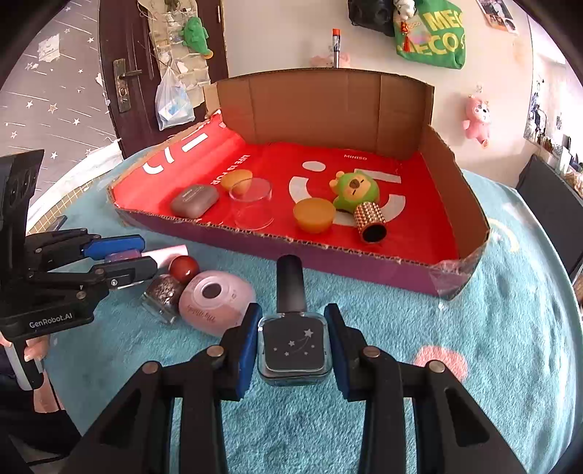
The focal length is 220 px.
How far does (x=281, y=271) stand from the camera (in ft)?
0.44

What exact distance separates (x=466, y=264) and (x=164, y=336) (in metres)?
0.21

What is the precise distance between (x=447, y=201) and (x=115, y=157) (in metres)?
0.98

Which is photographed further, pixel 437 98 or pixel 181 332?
pixel 437 98

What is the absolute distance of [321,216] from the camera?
187 mm

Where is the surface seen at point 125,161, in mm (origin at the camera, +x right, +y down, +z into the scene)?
(-476, -262, 466)

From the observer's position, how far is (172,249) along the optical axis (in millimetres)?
173

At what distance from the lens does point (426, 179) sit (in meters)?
0.23

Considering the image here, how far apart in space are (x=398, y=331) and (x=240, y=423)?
0.11 meters

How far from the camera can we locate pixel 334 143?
0.33 metres

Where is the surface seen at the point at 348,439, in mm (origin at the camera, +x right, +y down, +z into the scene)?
(31, 102, 88)

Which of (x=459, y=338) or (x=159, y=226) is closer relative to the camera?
(x=459, y=338)

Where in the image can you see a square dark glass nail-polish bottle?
(293,346)

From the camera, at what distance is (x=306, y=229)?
191mm

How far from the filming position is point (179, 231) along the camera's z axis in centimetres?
18.6

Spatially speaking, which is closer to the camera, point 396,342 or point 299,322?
point 299,322

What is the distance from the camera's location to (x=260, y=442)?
0.292 feet
